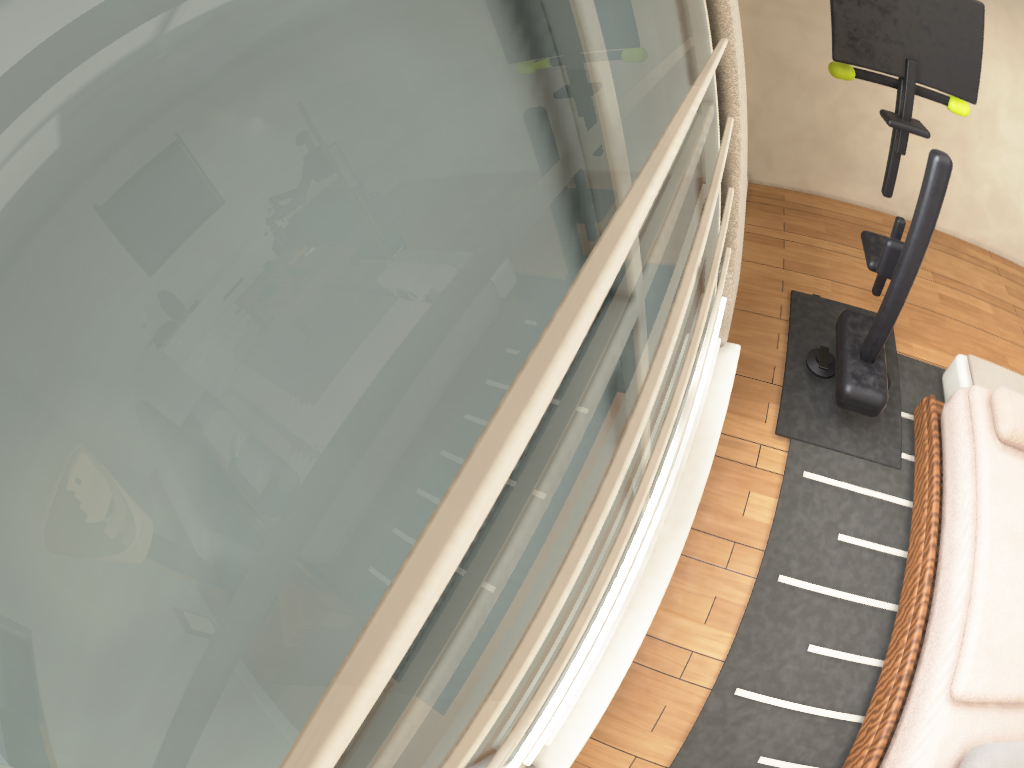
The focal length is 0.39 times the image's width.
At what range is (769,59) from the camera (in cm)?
199.8

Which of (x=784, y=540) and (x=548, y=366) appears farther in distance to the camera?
(x=784, y=540)

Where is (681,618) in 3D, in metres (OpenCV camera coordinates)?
(0.718, 0.994, 1.409)

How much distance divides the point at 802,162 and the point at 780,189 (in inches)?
14.38

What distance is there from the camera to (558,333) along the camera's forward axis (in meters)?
0.16

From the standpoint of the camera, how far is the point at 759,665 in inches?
45.34

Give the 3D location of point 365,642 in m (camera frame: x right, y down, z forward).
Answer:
(-0.046, 0.082, 0.104)

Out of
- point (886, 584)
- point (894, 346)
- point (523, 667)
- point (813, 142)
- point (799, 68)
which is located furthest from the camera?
point (813, 142)

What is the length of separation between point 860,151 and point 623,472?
3.95 meters

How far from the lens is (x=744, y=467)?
67.10 inches

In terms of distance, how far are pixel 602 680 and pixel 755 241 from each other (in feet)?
9.85

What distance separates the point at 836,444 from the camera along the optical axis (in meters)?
1.55

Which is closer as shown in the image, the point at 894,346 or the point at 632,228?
the point at 632,228

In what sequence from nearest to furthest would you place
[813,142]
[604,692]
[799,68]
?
[604,692]
[799,68]
[813,142]

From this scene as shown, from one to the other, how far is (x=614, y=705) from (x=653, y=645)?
31.0cm

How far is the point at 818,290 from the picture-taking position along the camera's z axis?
6.997ft

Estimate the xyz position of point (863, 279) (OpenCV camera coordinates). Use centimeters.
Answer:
(251.6, -74.8, 205.2)

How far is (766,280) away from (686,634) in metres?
2.24

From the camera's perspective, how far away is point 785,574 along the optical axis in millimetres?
1336

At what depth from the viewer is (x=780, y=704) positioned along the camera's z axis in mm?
1005

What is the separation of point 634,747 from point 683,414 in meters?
1.50

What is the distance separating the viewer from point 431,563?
116mm

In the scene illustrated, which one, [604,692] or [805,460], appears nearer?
[604,692]
